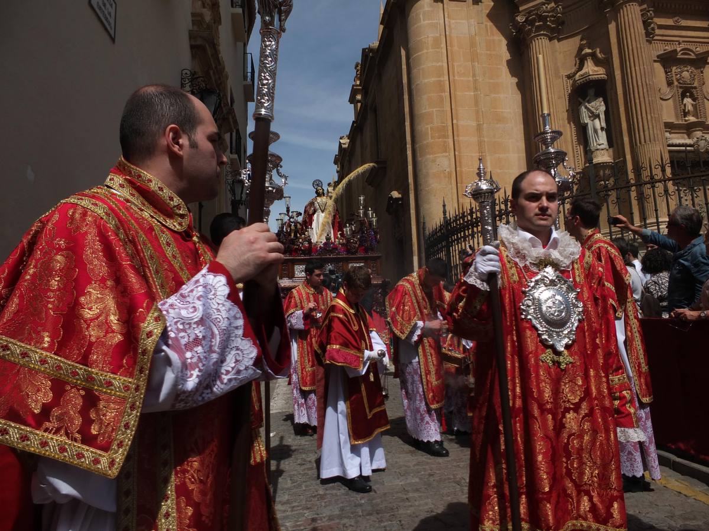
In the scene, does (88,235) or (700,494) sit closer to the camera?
(88,235)

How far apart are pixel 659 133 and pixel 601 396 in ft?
38.9

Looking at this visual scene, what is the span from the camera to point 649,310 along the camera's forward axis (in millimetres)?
5605

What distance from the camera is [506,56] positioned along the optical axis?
48.2 feet

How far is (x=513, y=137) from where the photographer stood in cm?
1445

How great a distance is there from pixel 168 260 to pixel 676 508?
417 centimetres

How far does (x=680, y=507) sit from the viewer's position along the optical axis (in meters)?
3.65

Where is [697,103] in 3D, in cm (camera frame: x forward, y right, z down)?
(1358, 974, -460)

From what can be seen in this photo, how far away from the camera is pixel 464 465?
5.02 m

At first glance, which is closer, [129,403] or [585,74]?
[129,403]

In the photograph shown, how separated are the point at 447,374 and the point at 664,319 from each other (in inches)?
105

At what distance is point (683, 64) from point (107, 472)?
677 inches

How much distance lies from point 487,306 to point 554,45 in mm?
14127

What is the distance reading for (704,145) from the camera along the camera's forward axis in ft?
42.0

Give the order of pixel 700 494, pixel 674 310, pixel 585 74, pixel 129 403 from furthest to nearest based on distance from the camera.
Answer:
pixel 585 74
pixel 674 310
pixel 700 494
pixel 129 403

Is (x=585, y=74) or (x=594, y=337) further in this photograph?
(x=585, y=74)

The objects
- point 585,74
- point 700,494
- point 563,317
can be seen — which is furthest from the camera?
point 585,74

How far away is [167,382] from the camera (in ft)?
3.65

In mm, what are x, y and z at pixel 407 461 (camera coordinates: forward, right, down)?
(5242, 586, 2153)

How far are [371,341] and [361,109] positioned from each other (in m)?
23.6

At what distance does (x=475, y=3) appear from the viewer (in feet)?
47.8

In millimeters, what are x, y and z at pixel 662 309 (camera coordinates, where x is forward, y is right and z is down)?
(5535, 3559, 509)

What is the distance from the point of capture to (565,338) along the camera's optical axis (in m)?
2.54
